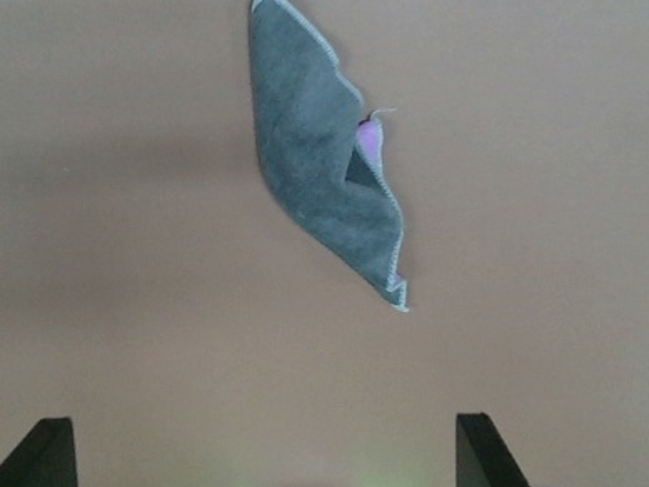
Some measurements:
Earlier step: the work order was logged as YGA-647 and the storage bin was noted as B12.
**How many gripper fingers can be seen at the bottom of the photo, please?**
Two

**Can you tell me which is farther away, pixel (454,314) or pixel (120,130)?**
pixel (454,314)

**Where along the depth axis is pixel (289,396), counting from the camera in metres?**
approximately 0.656 m

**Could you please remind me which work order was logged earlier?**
YGA-647

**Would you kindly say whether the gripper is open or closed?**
The gripper is open.

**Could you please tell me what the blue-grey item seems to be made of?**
Soft fabric

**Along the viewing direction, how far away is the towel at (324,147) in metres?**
approximately 0.514 m

